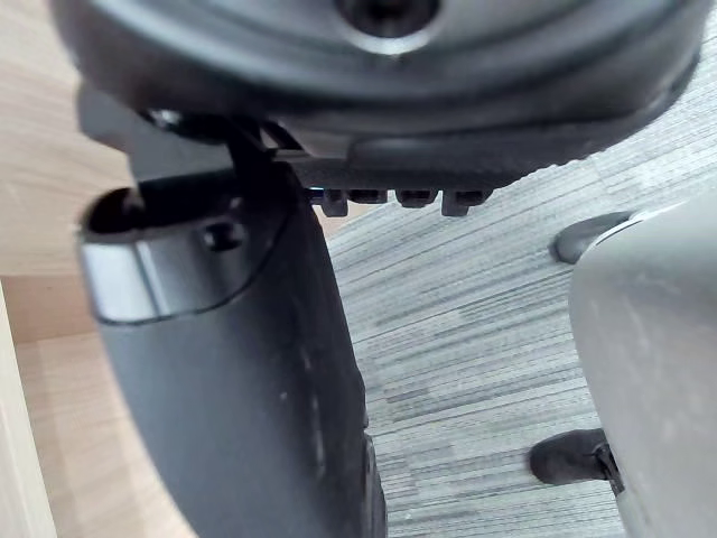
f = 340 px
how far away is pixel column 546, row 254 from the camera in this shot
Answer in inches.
Depth: 21.0 in.

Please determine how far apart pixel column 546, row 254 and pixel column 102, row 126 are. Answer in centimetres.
It's about 58.2 cm.

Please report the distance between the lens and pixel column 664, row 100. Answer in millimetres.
Approximately 54 mm.

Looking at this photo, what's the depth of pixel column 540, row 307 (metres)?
0.534 m from the camera.

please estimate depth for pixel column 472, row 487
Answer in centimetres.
Maybe 58.1 cm.

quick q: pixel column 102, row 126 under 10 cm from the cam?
yes

